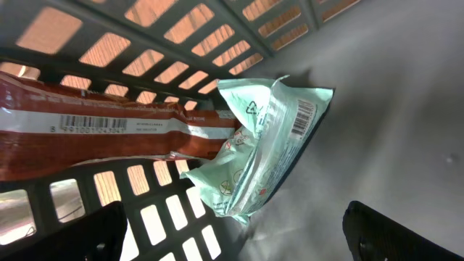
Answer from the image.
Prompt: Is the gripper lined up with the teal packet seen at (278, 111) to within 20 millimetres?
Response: No

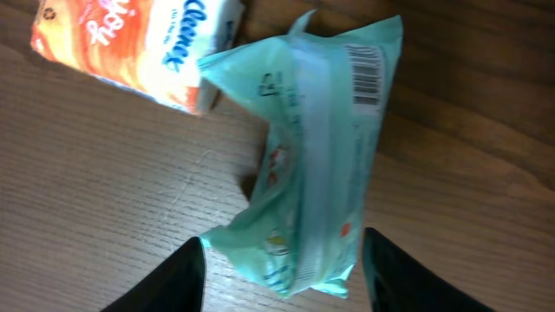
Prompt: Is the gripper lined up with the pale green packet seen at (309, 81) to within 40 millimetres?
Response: No

